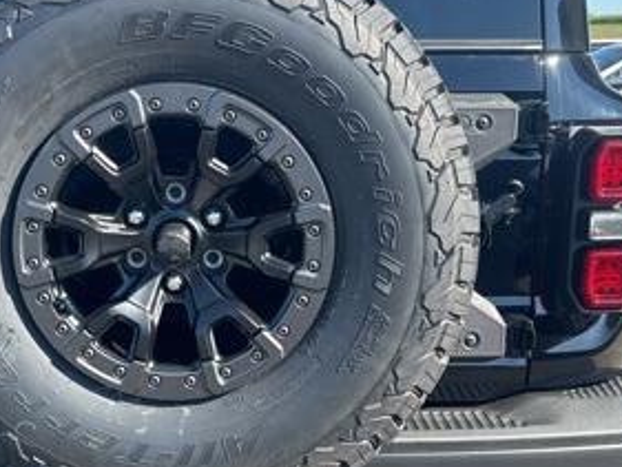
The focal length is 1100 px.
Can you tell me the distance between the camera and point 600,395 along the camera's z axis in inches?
94.2

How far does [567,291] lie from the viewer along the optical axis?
2342 mm

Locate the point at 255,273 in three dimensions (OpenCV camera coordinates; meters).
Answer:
(-0.11, 0.08, 2.08)

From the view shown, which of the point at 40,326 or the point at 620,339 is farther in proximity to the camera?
the point at 620,339

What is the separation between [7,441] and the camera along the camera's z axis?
1.92 metres

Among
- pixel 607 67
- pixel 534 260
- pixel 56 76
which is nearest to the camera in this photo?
pixel 56 76

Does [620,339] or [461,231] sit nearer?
[461,231]

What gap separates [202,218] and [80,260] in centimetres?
23

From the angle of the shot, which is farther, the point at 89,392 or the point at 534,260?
the point at 534,260

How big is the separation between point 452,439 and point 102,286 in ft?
2.46

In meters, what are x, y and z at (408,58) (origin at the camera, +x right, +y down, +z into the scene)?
(0.17, -0.31, 1.99)

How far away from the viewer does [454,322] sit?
6.66ft

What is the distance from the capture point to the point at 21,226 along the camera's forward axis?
192 cm

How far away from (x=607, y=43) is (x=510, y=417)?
38.5ft

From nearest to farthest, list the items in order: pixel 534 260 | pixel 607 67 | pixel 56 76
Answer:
pixel 56 76
pixel 534 260
pixel 607 67

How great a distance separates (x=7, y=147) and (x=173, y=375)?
0.50 metres

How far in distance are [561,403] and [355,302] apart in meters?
0.61

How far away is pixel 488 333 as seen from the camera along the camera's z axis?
7.53 ft

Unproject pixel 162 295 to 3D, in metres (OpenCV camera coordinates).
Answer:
(-0.27, 0.11, 2.00)

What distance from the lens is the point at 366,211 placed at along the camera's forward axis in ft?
6.47

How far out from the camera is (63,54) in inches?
74.2

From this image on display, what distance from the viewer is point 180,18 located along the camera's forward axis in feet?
6.25

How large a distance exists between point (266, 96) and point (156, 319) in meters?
0.45
